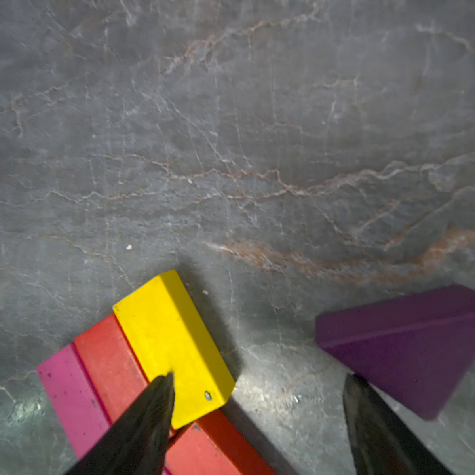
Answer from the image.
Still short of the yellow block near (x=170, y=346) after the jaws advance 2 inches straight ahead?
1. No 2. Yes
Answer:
1. No
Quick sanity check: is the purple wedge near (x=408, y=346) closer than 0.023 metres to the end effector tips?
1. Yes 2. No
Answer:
2. No
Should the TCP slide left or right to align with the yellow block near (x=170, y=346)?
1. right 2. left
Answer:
2. left
